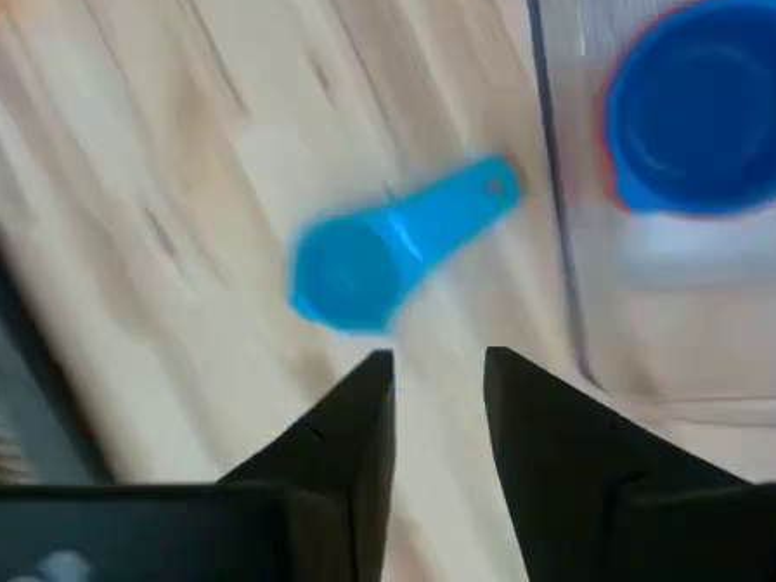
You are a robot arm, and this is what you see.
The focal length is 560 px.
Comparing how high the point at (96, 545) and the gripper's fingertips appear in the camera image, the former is lower.
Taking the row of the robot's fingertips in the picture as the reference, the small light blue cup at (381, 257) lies above it.
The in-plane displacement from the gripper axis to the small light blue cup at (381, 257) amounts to 1.3 centimeters left and 4.1 centimeters down.
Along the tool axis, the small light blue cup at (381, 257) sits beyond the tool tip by 19.9 centimeters.
